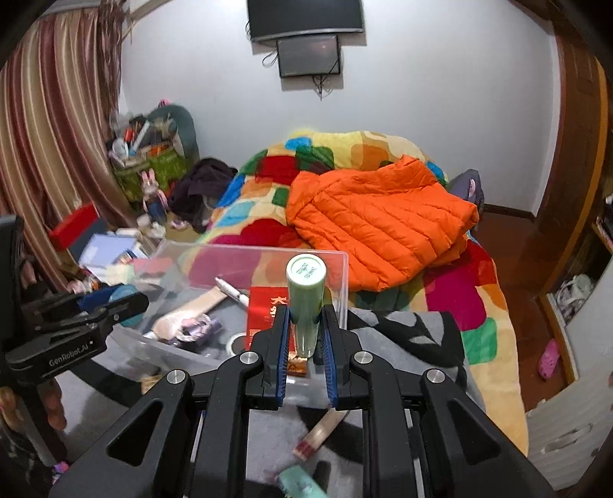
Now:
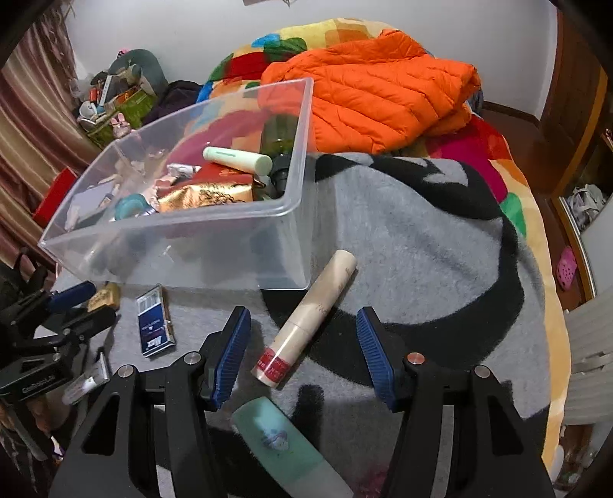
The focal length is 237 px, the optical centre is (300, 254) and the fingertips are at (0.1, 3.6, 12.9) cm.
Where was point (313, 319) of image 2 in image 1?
[331, 426]
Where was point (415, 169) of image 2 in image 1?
[405, 330]
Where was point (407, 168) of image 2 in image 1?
[400, 330]
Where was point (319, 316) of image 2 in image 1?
[334, 425]
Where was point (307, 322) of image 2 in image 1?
[327, 427]
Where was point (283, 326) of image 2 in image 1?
[312, 429]
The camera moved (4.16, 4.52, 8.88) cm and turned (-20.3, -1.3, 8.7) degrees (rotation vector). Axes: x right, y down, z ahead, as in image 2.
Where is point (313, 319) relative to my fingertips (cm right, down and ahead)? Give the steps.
Same point in image 1: (331, 426)
Lens distortion: too large to triangulate
Depth ≈ 11.3 cm
Right of the camera = (x − centre x) × depth ÷ focal length = (313 − 300) × 11.3 ÷ 237 = 0.6 cm
Down from the camera = (y − centre y) × depth ÷ focal length = (319 − 254) × 11.3 ÷ 237 = 3.1 cm
From the fingertips = (right, down, depth) − fingertips = (0.6, 3.1, 11.3) − (0.1, 3.6, 12.9) = (0.5, -0.5, -1.6) cm
Would closing now pinch that exact spot? yes
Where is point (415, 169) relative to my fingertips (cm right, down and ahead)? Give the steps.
Same point in image 1: (405, 330)
Lens distortion: too large to triangulate
Depth ≈ 15.6 cm
Right of the camera ≈ 8.7 cm
Down from the camera ≈ -6.5 cm
From the fingertips = (right, down, depth) − fingertips = (8.7, -6.5, 15.6) − (0.1, 3.6, 12.9) = (8.6, -10.1, 2.7) cm
Would closing now pinch that exact spot? no
